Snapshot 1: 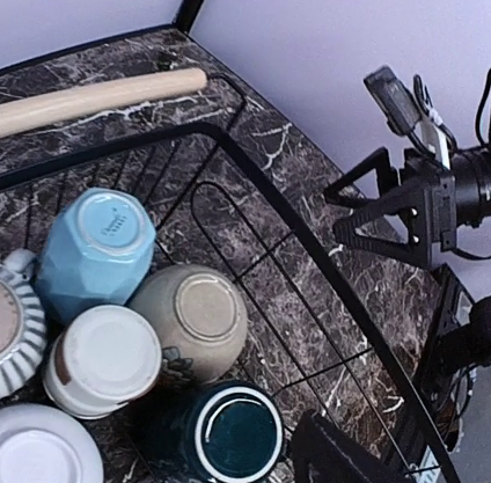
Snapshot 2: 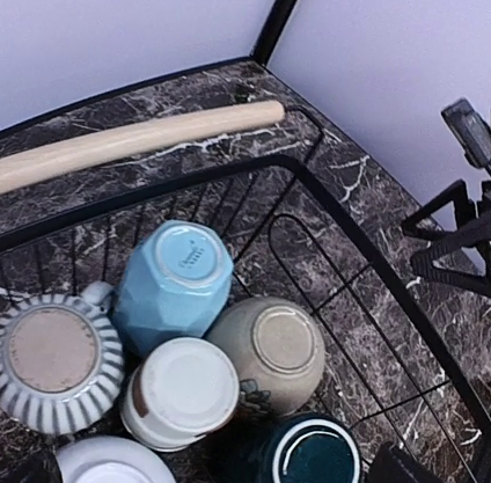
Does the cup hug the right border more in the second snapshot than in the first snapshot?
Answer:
yes
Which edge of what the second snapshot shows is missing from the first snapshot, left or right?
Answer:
left
